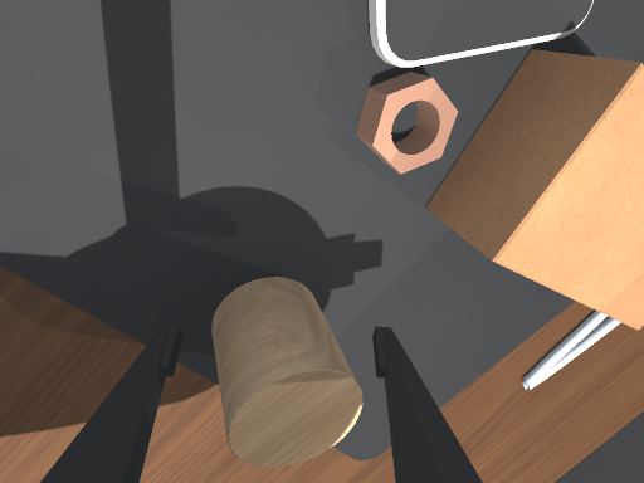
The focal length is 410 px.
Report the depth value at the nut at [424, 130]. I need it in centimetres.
13.4 cm

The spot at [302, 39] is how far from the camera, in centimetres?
11.5 cm

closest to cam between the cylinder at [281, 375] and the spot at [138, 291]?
The cylinder at [281, 375]

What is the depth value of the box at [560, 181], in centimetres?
11.7 cm

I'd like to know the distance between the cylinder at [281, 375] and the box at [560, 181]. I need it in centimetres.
9.6 cm

